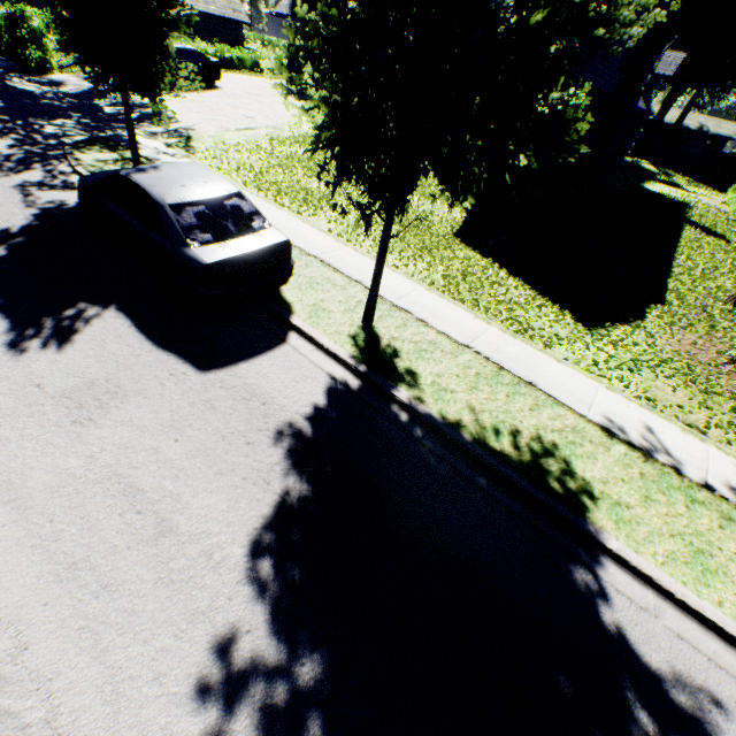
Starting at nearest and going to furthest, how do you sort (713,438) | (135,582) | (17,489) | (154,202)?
1. (135,582)
2. (17,489)
3. (154,202)
4. (713,438)

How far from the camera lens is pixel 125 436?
4203 millimetres

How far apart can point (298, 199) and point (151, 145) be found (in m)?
5.59

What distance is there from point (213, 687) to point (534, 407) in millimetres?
5226

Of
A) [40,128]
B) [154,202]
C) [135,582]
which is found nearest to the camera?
[135,582]

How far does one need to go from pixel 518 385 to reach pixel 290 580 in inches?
181

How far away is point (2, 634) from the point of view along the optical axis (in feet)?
9.12

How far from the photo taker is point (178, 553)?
11.2 ft

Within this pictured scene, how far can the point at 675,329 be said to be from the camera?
8.85m

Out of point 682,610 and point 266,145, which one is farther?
point 266,145

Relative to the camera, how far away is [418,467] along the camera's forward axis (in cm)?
470

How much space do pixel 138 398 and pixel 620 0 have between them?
21.6ft

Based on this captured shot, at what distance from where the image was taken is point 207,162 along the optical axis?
12.2 m

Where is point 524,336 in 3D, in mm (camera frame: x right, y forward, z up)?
(3268, 7660, 658)

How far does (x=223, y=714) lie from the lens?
8.84ft

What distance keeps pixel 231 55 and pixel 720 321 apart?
38.1 m

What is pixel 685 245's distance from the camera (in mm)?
13352

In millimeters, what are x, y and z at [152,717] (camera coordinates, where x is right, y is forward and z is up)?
(-1532, 2615, -2480)

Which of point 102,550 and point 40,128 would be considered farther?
point 40,128

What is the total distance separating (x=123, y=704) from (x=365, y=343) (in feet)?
16.1

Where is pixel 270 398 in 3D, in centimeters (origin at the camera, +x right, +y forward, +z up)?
(-134, 507, -42)

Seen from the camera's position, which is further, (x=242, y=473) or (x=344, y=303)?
(x=344, y=303)

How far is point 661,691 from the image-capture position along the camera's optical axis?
337 centimetres
